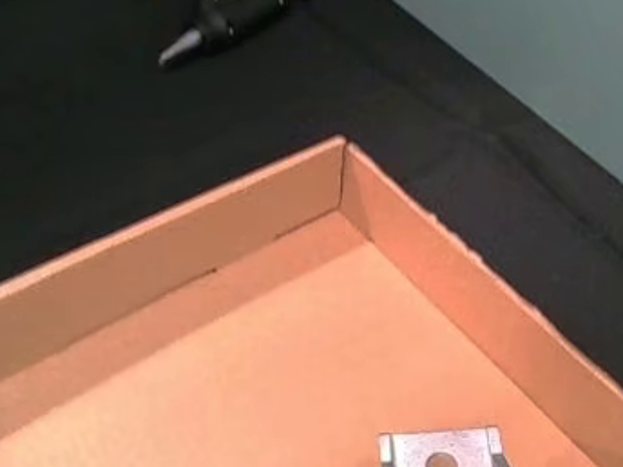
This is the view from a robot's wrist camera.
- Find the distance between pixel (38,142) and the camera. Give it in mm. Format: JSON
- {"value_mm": 353}
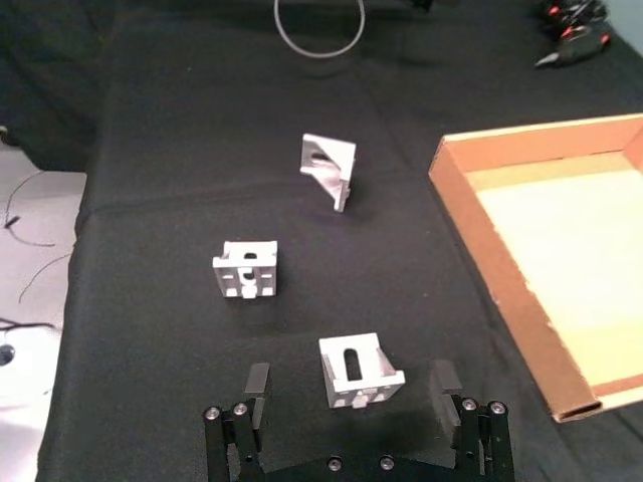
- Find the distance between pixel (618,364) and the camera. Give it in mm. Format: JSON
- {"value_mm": 251}
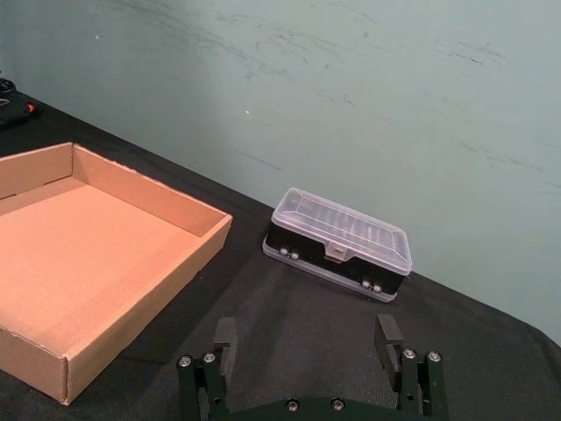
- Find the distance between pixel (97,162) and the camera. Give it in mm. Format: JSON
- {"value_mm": 373}
